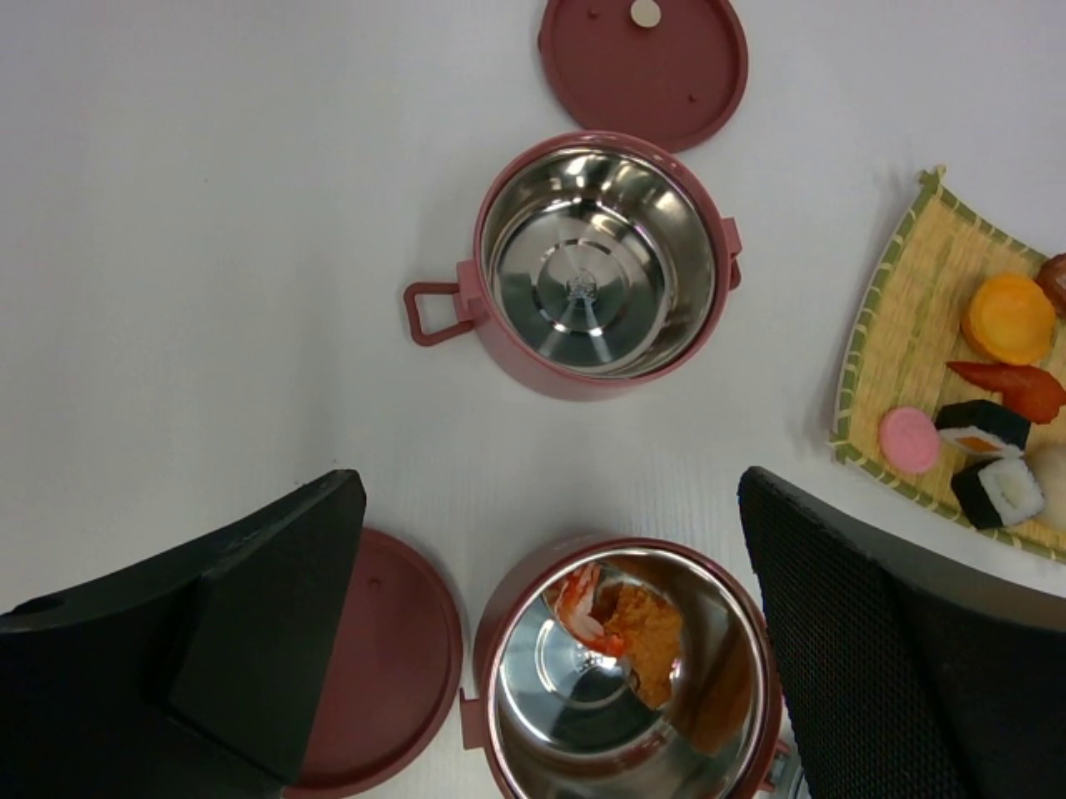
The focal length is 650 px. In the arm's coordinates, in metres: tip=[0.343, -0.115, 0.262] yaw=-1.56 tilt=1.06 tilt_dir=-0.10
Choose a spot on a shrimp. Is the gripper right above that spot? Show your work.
Shrimp: pixel (572, 608)
Where the gripper would land: (471, 506)
Offset right in the image: about 0.053 m
Offset up in the image: about -0.057 m
Image right, in the arm's axes = (cos(yaw), sin(yaw)) = (cos(-1.56), sin(-1.56)) = (0.011, -1.000)
Image up, in the arm's axes = (-sin(yaw), cos(yaw)) = (1.000, 0.011)
Move = offset right * image right + offset up * image up = 0.053 * (0.011, -1.000) + (-0.057) * (1.000, 0.011) = (-0.056, -0.054) m
New position = tip + move = (0.343, -0.115) + (-0.056, -0.054) = (0.287, -0.169) m
Length of the move = sqrt((-0.056)^2 + (-0.054)^2) = 0.078 m
Lined up (within 0.02 m)? 0.078 >= 0.02, so no
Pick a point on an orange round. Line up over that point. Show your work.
Orange round: pixel (1008, 323)
Where the gripper would land: (471, 506)
Offset right in the image: about 0.356 m
Offset up in the image: about 0.119 m
Image right, in the arm's axes = (cos(yaw), sin(yaw)) = (cos(-1.56), sin(-1.56)) = (0.011, -1.000)
Image up, in the arm's axes = (-sin(yaw), cos(yaw)) = (1.000, 0.011)
Move = offset right * image right + offset up * image up = 0.356 * (0.011, -1.000) + 0.119 * (1.000, 0.011) = (0.123, -0.355) m
New position = tip + move = (0.343, -0.115) + (0.123, -0.355) = (0.466, -0.470) m
Length of the move = sqrt(0.123^2 + (-0.355)^2) = 0.376 m
Lined up to begin with (within 0.02 m)? 0.376 >= 0.02, so no
